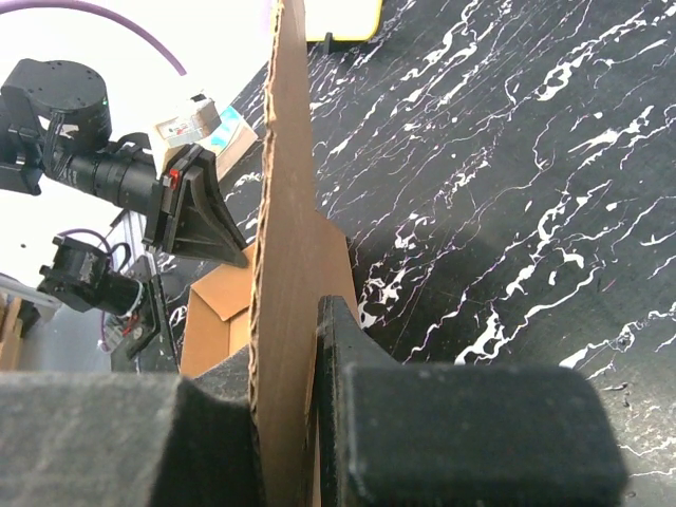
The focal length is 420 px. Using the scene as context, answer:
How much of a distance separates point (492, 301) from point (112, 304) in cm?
55.5

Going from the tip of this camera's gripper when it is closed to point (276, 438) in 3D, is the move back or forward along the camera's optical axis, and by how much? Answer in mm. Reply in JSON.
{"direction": "back", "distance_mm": 74}

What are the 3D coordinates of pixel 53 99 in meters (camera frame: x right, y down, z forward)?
(-0.223, -0.123, 0.320)

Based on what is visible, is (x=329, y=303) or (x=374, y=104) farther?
(x=374, y=104)

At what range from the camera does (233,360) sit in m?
0.09

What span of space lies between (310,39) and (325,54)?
0.108 feet

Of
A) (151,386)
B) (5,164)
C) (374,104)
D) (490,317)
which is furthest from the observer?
(374,104)

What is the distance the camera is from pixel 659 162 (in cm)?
29.8

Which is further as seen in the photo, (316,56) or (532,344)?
(316,56)

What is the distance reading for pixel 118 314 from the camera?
644mm

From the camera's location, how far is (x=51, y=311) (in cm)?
89.6

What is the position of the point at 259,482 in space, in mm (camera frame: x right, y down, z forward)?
(-13, 38, 69)

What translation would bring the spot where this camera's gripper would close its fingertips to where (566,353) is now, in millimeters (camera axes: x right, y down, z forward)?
(162, 48, 130)

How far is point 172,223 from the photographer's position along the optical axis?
401 mm

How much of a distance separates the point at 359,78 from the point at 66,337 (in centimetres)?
72.2

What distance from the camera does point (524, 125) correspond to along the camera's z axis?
0.38 m

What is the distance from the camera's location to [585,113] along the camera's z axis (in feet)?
1.15

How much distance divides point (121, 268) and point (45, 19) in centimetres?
42.3

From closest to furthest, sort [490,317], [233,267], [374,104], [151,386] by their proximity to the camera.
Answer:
[151,386], [490,317], [233,267], [374,104]

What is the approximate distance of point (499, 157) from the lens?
0.38 metres

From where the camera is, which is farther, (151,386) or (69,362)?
(69,362)

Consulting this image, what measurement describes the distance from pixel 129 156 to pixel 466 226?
31.8 centimetres

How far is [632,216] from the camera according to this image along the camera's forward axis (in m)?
0.29

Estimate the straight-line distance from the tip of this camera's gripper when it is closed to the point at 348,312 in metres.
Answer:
0.03

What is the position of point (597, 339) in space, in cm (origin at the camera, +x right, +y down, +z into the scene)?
(17.1, 5.4, 27.2)

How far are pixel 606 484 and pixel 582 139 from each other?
0.38 meters

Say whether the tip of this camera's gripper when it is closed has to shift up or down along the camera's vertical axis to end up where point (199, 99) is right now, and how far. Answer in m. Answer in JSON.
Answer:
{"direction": "up", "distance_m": 0.150}
